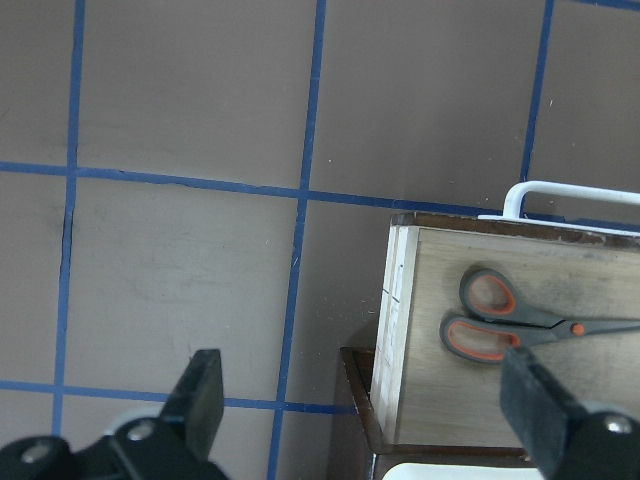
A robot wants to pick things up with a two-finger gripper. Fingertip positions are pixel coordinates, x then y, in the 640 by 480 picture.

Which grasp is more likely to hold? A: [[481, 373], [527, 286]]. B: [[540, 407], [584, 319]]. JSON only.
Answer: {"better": "A", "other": "slips"}

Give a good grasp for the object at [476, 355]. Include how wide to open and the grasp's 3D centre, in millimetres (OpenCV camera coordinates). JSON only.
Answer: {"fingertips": [[484, 377], [531, 289]], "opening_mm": 84, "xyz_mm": [153, 80, 396]}

